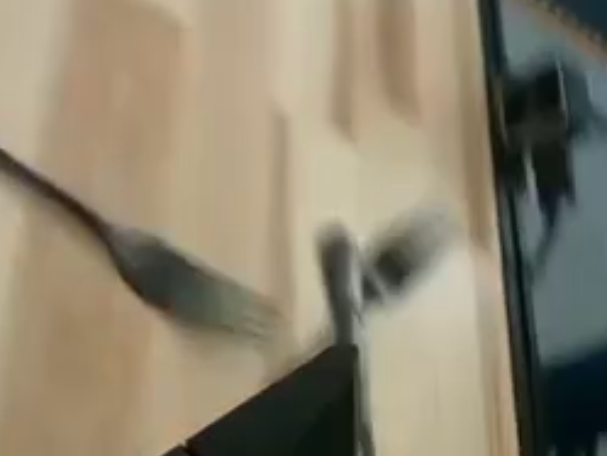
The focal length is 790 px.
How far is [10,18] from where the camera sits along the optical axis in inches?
11.99

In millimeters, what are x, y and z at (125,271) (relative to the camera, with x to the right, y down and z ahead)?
(-60, 15, 291)

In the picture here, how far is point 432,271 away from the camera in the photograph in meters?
0.381

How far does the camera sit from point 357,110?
39.0 centimetres

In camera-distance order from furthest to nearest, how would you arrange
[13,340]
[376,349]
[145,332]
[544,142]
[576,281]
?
1. [576,281]
2. [544,142]
3. [376,349]
4. [145,332]
5. [13,340]

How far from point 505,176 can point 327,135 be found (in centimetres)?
11.8

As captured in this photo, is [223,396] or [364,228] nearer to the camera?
[223,396]

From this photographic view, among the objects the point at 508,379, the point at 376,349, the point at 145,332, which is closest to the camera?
the point at 145,332

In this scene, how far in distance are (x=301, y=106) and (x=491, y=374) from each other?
0.518 feet

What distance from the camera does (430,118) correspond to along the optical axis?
1.387ft

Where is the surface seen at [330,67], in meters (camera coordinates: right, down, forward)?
(0.014, -0.078, 0.392)

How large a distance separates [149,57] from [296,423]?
0.896 ft

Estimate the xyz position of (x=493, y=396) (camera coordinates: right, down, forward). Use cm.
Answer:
(9.3, 8.2, 37.4)

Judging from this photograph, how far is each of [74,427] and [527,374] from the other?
22.7 cm

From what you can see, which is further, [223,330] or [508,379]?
[508,379]

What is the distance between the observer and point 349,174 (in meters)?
0.373

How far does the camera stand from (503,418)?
0.372 m

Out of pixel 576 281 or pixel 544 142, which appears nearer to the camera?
pixel 544 142

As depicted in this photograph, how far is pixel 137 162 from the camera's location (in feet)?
1.024

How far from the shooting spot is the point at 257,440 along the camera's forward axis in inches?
3.05

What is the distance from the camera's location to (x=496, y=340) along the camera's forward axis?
1.275 ft

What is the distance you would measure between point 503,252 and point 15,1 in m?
0.252

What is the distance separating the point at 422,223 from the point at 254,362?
0.410 ft
